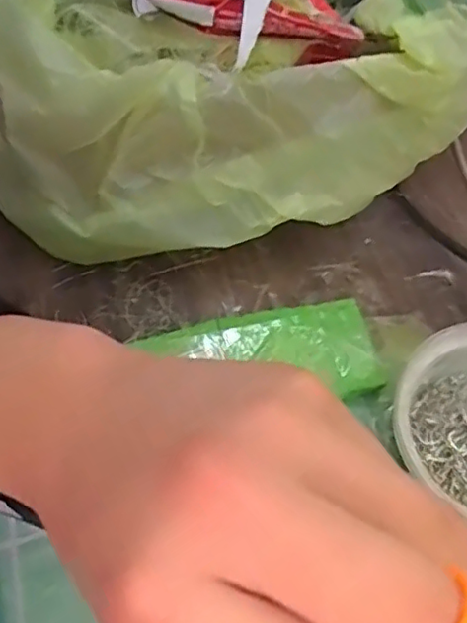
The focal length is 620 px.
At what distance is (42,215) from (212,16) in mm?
147

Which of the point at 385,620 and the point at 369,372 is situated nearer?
the point at 385,620

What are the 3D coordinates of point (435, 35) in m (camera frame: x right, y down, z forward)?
(0.109, -0.149, 0.321)

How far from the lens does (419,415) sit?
323mm

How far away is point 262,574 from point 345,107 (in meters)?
0.27

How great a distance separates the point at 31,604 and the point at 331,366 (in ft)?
0.61

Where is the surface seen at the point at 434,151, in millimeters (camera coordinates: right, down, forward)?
(127, -101, 383)

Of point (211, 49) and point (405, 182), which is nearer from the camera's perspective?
point (211, 49)

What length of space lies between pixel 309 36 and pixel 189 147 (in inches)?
3.76

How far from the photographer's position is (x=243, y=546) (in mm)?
128

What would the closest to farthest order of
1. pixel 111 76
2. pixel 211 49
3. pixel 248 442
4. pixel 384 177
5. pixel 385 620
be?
pixel 385 620 → pixel 248 442 → pixel 111 76 → pixel 211 49 → pixel 384 177

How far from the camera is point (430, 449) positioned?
31.6 centimetres

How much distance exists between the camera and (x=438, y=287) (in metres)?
0.39

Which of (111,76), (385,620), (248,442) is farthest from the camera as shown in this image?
(111,76)

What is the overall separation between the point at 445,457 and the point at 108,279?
0.22 metres

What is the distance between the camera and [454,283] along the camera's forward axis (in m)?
0.39

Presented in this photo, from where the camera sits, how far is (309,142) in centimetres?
33.9

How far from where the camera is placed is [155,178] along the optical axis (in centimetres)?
34.2

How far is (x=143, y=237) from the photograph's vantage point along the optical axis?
35.7cm

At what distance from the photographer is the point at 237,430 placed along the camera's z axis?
0.468 ft

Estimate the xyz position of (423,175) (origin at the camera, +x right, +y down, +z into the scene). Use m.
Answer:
(0.131, -0.095, 0.422)

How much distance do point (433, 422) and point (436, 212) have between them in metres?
0.16

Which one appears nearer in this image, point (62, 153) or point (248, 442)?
point (248, 442)
